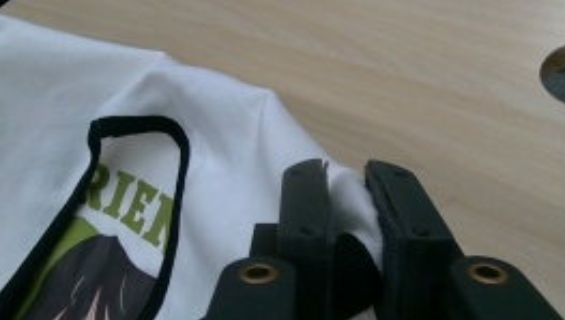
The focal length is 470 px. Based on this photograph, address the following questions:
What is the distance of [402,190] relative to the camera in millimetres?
91

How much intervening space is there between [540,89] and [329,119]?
0.114 meters

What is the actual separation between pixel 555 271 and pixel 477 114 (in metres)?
0.091

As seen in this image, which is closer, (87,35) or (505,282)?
(505,282)

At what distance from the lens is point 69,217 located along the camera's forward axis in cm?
25.3

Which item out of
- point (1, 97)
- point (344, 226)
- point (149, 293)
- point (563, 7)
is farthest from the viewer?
point (563, 7)

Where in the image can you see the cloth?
(112,91)

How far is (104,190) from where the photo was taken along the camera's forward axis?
246 millimetres

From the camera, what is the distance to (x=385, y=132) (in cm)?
25.6

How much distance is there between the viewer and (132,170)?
0.777 ft

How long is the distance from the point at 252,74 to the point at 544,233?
0.204m

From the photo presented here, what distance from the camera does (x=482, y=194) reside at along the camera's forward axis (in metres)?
0.216

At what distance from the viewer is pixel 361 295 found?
84mm

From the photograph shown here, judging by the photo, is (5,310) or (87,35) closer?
(5,310)

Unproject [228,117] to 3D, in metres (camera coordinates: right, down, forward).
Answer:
(-0.022, -0.018, 0.198)

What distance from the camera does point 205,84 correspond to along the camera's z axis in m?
0.207

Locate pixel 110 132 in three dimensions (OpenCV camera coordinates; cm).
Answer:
(-8.3, -1.3, 22.9)
